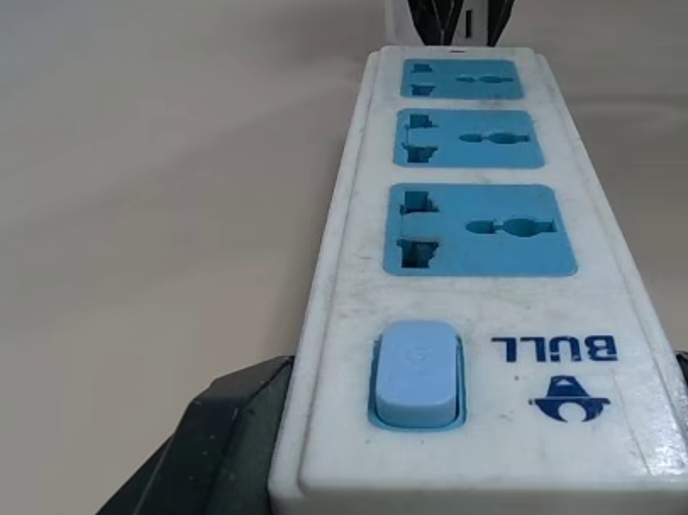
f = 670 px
**Question:** Ignore everything else; how wide is the small blue rocker switch seen at 416,375 (cm)?
**Answer:** 1.3 centimetres.

